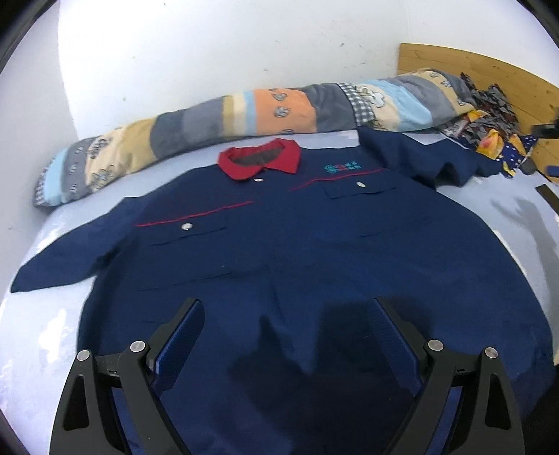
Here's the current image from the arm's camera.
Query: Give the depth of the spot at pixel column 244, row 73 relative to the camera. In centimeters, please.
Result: 92.7 cm
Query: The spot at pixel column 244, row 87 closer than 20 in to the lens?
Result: No
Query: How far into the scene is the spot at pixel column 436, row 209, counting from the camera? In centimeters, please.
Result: 29.4 cm
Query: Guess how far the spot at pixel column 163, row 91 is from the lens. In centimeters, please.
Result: 87.9 cm
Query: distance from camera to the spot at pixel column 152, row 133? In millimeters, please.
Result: 558 mm
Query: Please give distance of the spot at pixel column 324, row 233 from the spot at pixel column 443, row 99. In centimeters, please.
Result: 80.4 cm
